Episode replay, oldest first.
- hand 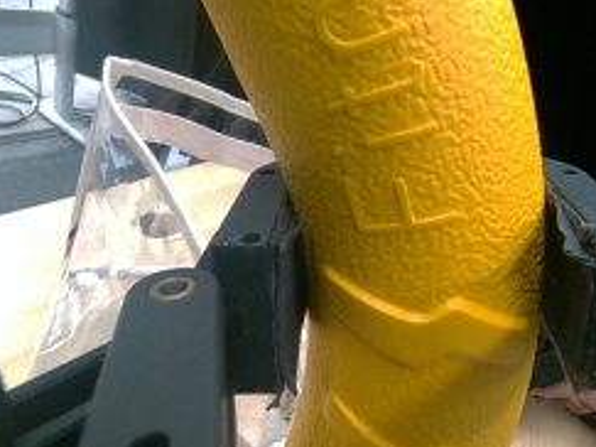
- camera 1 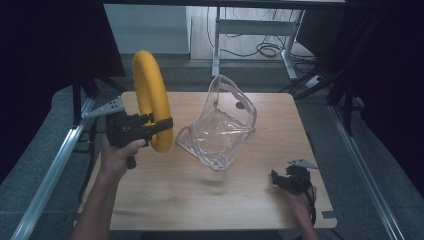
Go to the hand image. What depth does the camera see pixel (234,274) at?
Pixel (234,274) lies at roughly 8.1 cm from the camera.
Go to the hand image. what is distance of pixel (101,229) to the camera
Pixel (101,229) sits 49.9 cm from the camera.
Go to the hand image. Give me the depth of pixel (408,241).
Along the camera's viewing axis, pixel (408,241) is 8.1 cm out.
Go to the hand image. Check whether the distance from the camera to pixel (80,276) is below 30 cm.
No
